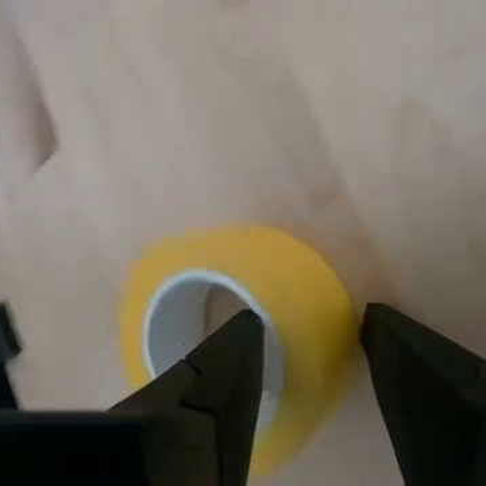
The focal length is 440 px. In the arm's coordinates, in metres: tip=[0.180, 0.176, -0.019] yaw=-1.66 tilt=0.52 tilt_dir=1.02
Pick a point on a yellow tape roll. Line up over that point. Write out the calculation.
Yellow tape roll: pixel (312, 321)
Where the gripper would land: (314, 318)
Offset right in the picture ≈ 0.005 m
Offset up in the picture ≈ 0.004 m
Picture right, in the arm's axes = (cos(yaw), sin(yaw)) = (cos(-1.66), sin(-1.66)) = (-0.089, -0.996)
Picture up, in the arm's axes = (-sin(yaw), cos(yaw)) = (0.996, -0.089)
Move = offset right × picture right + offset up × picture up = 0.005 × (-0.089, -0.996) + 0.004 × (0.996, -0.089) = (0.004, -0.005) m
Target = tip + move = (0.180, 0.176) + (0.004, -0.005) = (0.184, 0.171) m
Distance to move = √(0.004² + (-0.005)²) = 0.006 m
Already lined up (within 0.02 m)? 0.006 < 0.02, so yes
